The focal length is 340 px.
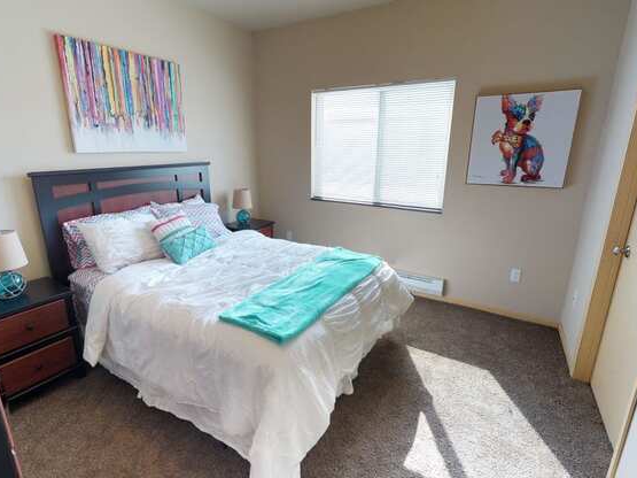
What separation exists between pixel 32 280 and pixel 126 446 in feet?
4.36

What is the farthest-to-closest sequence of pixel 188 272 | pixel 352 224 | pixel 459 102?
pixel 352 224
pixel 459 102
pixel 188 272

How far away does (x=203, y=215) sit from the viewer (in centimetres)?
296

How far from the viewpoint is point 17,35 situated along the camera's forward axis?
2000 millimetres

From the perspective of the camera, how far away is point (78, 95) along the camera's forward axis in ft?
7.54

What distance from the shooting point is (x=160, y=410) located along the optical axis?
190cm

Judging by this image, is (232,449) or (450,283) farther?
(450,283)

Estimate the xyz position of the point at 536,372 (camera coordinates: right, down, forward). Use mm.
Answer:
(1439, 886, 2316)

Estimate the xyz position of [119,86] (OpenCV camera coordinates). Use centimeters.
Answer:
(-152, -116, 253)

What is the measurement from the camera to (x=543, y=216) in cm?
278

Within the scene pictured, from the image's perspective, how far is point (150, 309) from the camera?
176cm

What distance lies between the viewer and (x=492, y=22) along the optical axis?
267 centimetres

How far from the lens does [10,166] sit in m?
2.06

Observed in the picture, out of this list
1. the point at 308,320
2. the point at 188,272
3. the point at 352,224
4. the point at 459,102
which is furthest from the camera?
the point at 352,224

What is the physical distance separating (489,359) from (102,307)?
101 inches

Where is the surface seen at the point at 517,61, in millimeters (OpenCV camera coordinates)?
(1504, -1350, 2653)

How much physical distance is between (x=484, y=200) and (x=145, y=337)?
276 centimetres

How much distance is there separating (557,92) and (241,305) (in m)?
2.66

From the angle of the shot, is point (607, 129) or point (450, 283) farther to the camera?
point (450, 283)

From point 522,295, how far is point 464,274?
1.59 ft

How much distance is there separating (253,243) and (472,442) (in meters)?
1.97

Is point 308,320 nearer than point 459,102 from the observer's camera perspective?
Yes

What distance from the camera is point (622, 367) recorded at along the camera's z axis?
5.82 ft
